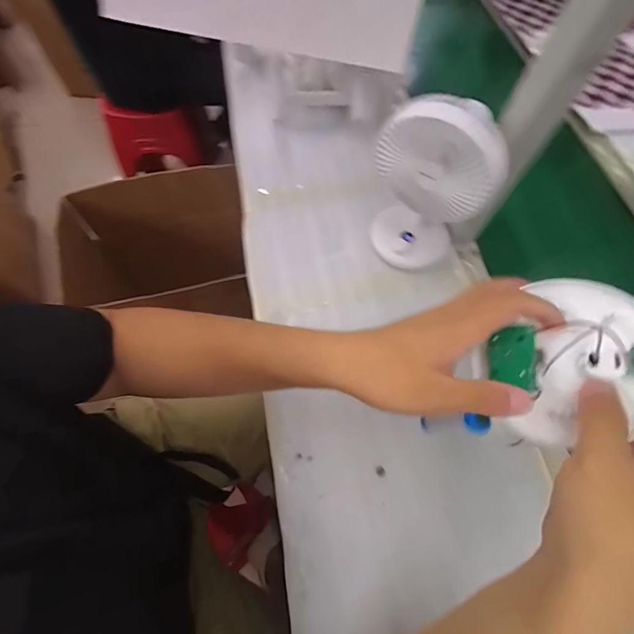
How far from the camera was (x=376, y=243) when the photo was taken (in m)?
0.506

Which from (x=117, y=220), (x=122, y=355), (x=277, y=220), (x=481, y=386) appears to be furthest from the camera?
(x=117, y=220)

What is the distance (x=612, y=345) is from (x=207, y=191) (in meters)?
1.014

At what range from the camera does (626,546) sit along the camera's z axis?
0.545 feet

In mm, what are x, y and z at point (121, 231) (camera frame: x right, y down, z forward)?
(-605, -266, 1075)

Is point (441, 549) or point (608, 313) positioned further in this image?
point (441, 549)

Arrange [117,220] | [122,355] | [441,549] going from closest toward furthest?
[122,355], [441,549], [117,220]

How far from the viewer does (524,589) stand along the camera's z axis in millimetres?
212

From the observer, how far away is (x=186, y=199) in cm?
102.4

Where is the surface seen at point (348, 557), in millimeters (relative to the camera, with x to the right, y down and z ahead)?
(32, 242, 350)

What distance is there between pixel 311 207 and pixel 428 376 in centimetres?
37.1

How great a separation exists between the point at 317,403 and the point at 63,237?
105.4 cm

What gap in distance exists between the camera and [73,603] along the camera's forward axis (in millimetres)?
487

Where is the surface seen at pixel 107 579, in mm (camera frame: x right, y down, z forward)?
(-308, 386, 511)

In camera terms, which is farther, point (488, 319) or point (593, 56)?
point (593, 56)

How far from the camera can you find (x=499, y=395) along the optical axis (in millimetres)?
209

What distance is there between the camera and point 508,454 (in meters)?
0.348

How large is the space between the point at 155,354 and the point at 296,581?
0.265 meters

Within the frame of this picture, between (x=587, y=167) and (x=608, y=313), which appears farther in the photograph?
(x=587, y=167)

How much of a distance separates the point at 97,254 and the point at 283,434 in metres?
1.041

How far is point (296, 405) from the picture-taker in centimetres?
40.2

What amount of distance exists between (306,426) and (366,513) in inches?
4.30

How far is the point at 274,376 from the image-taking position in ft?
0.881
